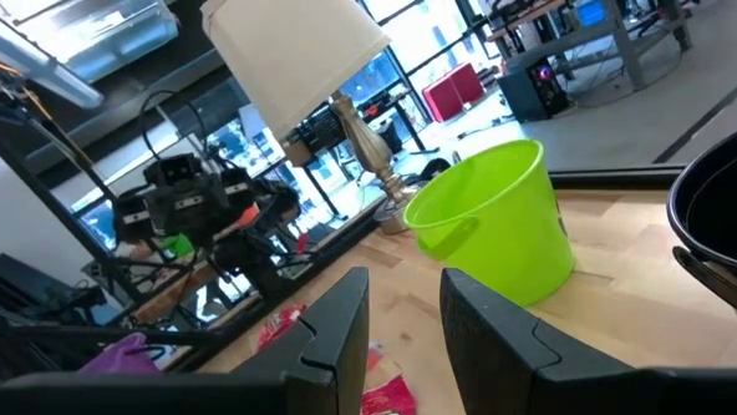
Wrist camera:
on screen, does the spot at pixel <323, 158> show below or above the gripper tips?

above

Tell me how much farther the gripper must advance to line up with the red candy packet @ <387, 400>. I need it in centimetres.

18.2 centimetres

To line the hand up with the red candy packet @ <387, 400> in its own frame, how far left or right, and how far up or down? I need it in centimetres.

0.1 centimetres left; 21.6 centimetres down

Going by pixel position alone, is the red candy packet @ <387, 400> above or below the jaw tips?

below

